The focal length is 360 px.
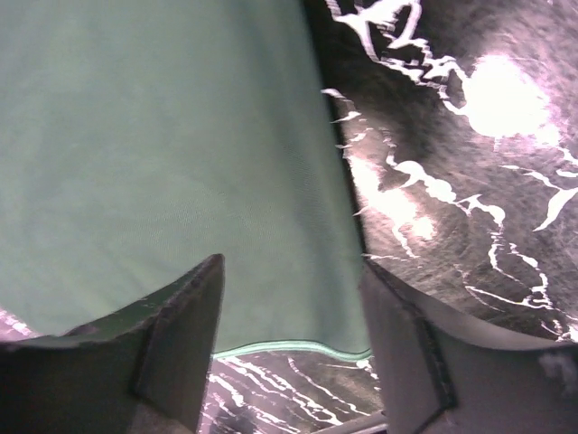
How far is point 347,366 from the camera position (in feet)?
0.847

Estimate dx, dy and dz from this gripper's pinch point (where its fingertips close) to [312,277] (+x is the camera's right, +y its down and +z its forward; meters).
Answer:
(0.013, 0.014, 0.063)

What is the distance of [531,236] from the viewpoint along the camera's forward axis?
15.7cm

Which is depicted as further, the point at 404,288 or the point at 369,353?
the point at 369,353

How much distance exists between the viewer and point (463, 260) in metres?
0.175

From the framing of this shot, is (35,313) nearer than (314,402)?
No

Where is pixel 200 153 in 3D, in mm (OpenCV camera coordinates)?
(-47, -34, 180)

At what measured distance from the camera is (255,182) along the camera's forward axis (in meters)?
0.182

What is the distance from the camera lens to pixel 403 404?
0.306ft

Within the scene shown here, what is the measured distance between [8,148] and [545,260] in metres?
0.308

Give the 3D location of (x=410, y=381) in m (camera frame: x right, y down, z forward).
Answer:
(0.029, 0.040, 0.087)

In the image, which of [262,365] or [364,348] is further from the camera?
[262,365]

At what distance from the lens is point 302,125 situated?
15.6 cm

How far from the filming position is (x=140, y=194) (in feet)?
0.693

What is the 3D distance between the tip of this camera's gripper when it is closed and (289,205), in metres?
0.045

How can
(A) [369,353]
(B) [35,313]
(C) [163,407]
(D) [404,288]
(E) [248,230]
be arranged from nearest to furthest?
1. (C) [163,407]
2. (D) [404,288]
3. (E) [248,230]
4. (A) [369,353]
5. (B) [35,313]

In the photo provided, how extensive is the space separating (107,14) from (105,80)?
31mm

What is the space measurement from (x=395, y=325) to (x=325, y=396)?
0.735ft

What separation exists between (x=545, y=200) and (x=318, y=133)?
99mm

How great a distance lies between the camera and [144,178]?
0.202m

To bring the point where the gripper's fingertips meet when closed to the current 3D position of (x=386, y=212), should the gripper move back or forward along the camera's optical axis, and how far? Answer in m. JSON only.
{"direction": "forward", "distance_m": 0.021}

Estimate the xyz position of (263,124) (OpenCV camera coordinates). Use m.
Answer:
(-0.013, -0.044, 0.161)

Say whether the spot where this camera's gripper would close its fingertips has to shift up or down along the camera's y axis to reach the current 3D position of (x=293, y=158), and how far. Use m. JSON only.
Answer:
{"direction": "up", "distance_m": 0.049}

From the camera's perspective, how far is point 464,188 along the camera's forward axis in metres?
0.153

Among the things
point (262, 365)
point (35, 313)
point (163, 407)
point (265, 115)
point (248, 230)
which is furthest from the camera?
point (35, 313)

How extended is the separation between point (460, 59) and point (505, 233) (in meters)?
0.081

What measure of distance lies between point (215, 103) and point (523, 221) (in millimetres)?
147
